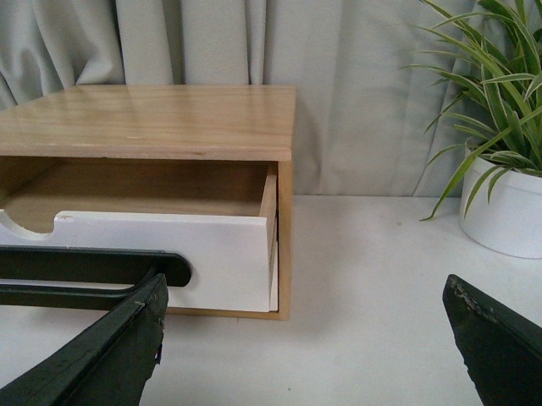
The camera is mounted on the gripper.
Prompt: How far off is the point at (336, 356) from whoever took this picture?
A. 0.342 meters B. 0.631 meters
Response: A. 0.342 meters

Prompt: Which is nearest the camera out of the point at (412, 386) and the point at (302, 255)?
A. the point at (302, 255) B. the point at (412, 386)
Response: B. the point at (412, 386)

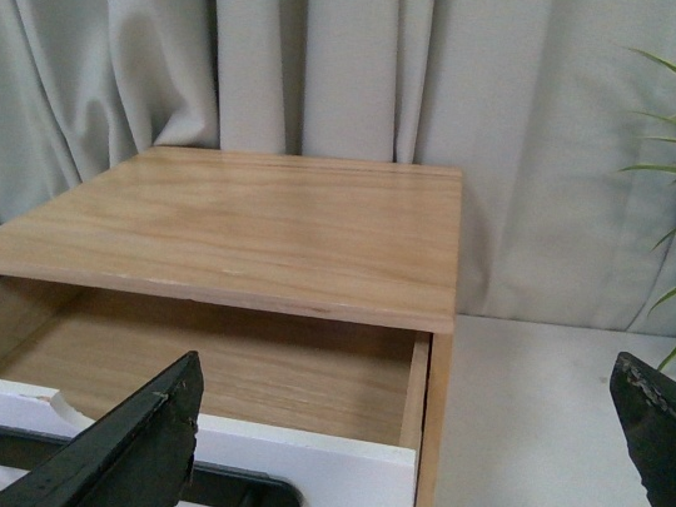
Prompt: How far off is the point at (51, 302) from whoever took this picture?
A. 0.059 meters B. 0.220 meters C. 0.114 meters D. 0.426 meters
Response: D. 0.426 meters

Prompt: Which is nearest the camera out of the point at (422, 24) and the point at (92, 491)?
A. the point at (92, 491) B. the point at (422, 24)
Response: A. the point at (92, 491)

